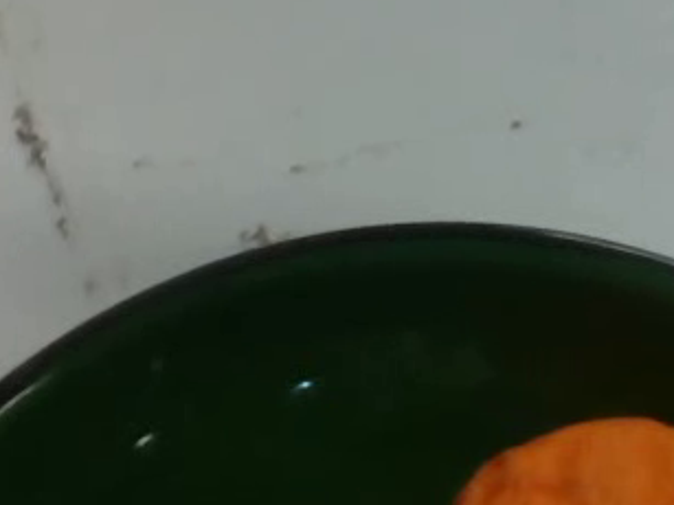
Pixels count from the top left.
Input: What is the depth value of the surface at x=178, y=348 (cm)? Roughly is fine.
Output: 24 cm
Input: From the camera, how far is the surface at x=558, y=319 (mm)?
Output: 238 mm
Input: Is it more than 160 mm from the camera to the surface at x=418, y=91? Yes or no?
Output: yes
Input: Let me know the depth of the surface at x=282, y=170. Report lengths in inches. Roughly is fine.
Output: 11 in
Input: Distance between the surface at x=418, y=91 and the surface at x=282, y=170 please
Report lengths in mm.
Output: 35 mm
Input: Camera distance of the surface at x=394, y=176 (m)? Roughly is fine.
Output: 0.28 m
